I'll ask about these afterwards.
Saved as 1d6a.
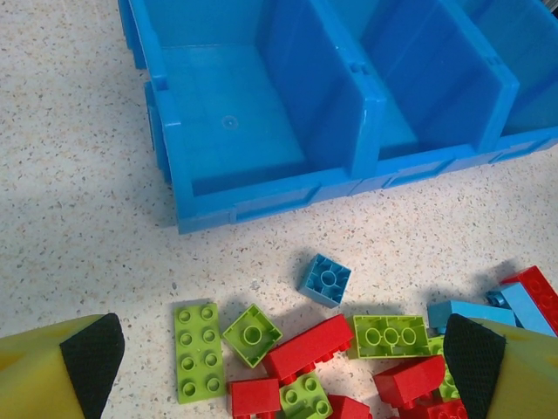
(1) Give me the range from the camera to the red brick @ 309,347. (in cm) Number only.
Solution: 23.8
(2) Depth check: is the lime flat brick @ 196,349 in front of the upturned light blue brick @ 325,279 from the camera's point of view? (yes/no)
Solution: Yes
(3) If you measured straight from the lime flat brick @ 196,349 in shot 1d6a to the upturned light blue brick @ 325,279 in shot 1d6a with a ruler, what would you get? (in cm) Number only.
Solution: 11.4
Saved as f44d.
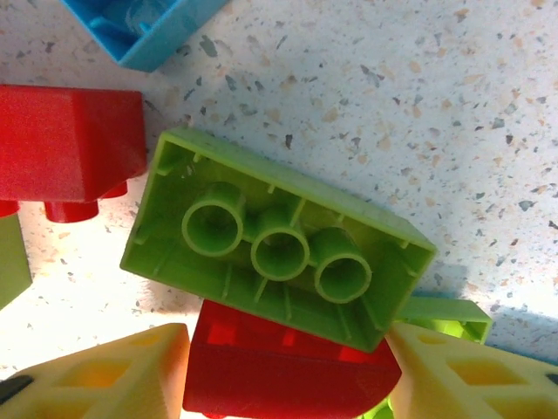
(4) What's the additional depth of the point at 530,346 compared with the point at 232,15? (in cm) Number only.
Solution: 3.6
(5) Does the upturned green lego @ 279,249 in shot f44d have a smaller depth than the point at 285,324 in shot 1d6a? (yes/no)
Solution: Yes
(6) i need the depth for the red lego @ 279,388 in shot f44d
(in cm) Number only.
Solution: 7.7
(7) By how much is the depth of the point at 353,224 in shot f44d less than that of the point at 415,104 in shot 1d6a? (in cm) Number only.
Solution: 31.3
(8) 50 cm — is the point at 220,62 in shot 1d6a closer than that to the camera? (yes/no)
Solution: Yes
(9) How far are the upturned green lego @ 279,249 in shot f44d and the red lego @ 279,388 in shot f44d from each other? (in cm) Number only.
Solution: 3.2
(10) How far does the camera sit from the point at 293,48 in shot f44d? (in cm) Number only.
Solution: 8.2
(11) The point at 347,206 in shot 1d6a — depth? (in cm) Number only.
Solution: 33.7
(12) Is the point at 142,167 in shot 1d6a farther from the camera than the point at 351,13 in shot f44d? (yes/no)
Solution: Yes
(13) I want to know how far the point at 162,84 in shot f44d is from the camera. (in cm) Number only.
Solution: 8.3
